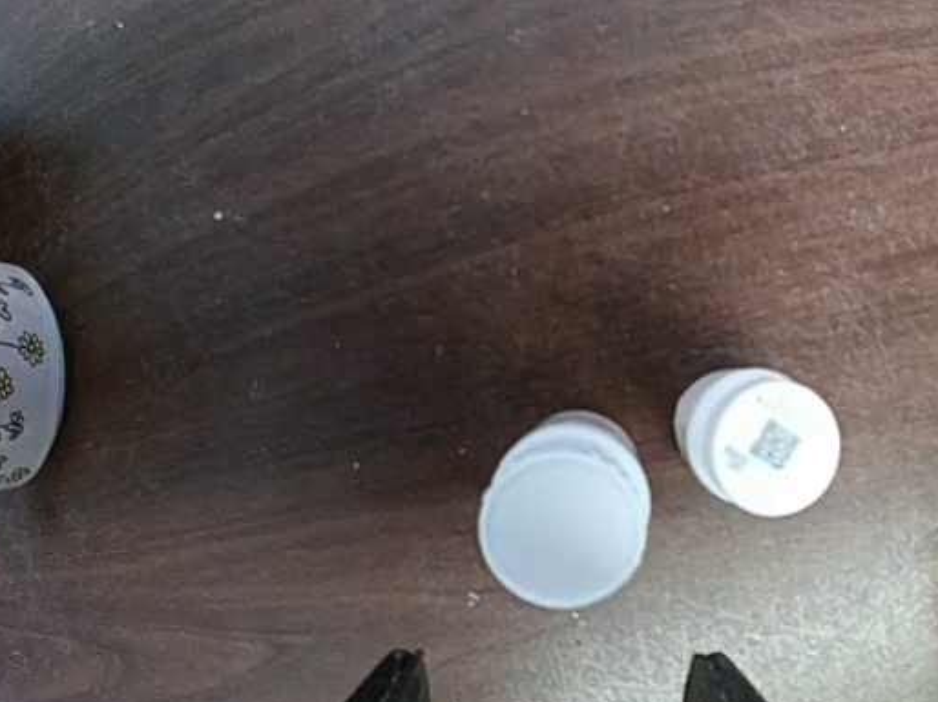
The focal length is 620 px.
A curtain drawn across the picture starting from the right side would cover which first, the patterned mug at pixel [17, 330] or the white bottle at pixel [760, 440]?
the white bottle
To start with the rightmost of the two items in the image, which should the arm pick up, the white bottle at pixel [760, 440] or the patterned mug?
the white bottle
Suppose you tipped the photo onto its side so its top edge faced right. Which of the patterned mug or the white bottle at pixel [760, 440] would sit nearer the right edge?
the patterned mug
